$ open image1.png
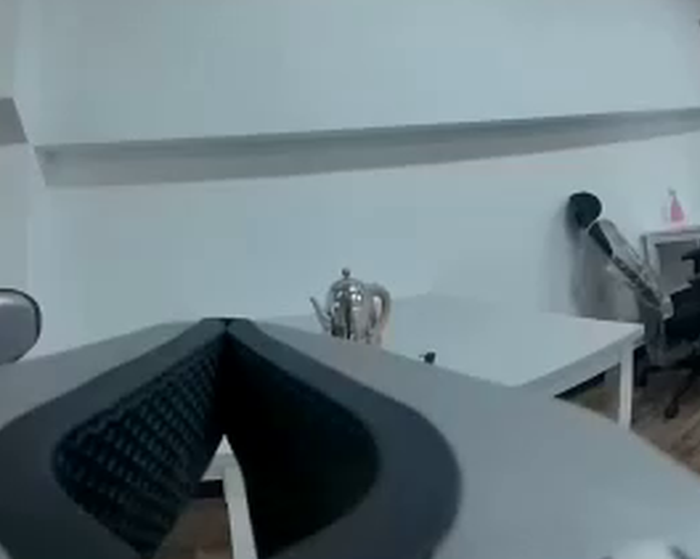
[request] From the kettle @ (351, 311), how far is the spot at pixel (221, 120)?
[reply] about 0.87 m
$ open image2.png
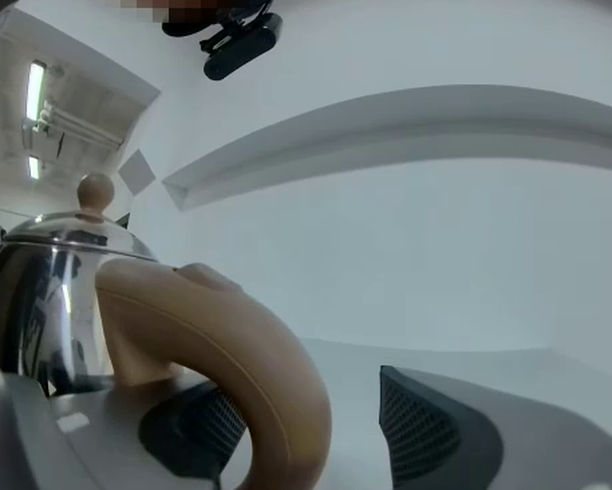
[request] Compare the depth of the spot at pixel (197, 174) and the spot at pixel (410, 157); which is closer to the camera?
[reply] the spot at pixel (410, 157)
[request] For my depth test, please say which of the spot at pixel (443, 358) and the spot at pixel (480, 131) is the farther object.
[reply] the spot at pixel (480, 131)
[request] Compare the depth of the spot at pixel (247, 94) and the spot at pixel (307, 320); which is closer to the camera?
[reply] the spot at pixel (307, 320)
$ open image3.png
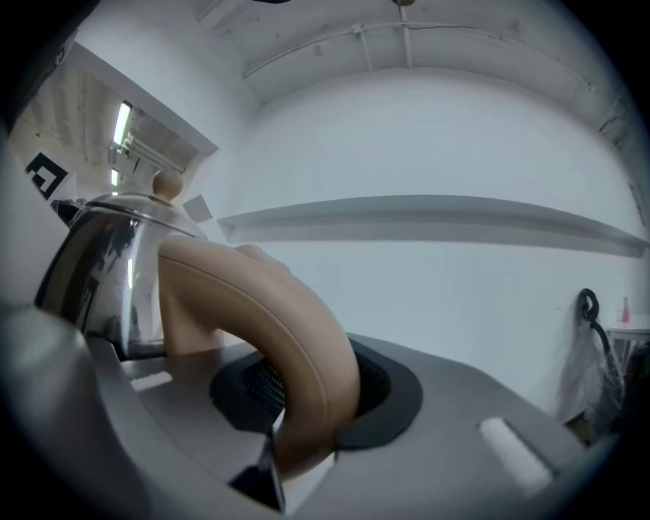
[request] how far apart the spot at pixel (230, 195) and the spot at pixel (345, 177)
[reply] about 0.92 m
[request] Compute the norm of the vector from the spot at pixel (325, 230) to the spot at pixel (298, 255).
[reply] about 0.22 m
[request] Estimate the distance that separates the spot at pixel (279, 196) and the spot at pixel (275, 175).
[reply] about 0.20 m
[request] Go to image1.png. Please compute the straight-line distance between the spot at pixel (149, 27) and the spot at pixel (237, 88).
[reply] about 0.46 m
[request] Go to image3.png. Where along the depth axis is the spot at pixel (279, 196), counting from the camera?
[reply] about 0.83 m
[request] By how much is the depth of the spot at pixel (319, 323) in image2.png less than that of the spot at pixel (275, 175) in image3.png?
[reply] 0.26 m
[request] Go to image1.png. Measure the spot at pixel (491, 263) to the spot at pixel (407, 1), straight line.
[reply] about 1.32 m
